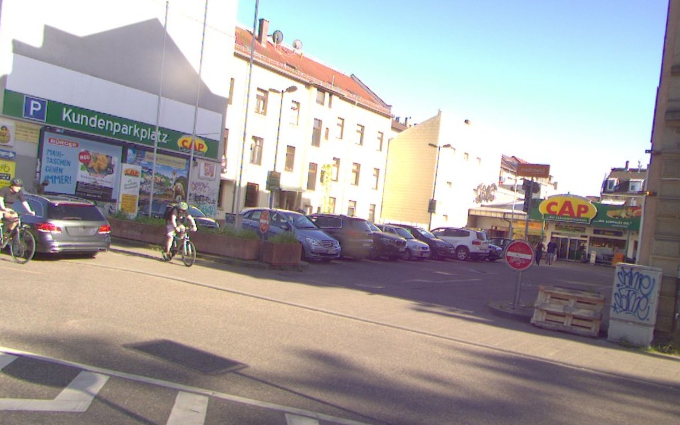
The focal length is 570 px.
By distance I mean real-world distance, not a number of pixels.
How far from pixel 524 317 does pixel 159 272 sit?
901 cm

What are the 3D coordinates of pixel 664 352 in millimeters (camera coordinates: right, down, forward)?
(5715, 2362, 9319)

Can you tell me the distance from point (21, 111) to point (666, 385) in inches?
1076

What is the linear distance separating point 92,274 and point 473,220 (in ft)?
165

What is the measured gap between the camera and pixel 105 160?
29873mm

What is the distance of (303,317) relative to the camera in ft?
33.8

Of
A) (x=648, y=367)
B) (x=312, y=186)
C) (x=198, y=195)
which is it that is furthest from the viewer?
(x=312, y=186)

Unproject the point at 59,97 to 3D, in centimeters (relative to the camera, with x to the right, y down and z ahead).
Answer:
(-1234, -488, 2812)

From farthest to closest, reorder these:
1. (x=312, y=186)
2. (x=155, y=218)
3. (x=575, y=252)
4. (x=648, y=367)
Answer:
(x=575, y=252)
(x=312, y=186)
(x=155, y=218)
(x=648, y=367)

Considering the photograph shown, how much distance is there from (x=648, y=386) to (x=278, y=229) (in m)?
14.2

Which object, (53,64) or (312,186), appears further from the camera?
(312,186)

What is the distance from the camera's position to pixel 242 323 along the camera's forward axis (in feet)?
29.8

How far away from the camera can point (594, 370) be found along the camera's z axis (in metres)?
7.95

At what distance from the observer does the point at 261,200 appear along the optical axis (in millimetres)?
44968

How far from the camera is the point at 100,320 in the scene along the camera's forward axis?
8146 millimetres

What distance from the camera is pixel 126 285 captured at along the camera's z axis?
12159mm

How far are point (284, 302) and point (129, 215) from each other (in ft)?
39.6

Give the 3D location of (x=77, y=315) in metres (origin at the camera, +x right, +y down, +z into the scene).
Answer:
(-3.52, 1.37, 8.34)

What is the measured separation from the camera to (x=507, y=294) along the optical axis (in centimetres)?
1675

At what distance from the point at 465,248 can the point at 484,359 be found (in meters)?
21.4

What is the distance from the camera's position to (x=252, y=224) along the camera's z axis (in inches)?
810

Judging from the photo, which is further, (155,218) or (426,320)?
(155,218)

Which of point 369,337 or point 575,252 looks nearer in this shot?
point 369,337
